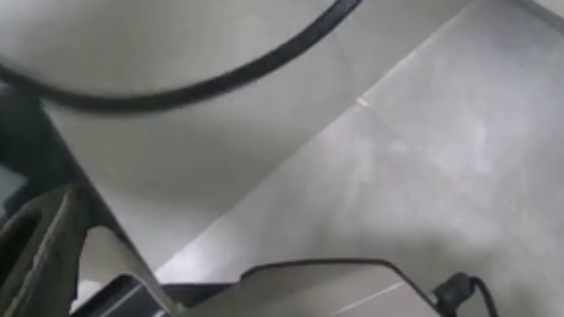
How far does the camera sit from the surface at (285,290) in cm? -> About 60.7 cm from the camera.
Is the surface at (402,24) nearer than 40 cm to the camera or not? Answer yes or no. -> No.
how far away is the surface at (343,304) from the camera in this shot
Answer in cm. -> It's 58.0 cm away.
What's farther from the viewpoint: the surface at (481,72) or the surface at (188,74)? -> It would be the surface at (481,72).
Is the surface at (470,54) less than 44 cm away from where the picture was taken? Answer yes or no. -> No.
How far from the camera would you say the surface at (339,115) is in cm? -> The depth is 96.4 cm.
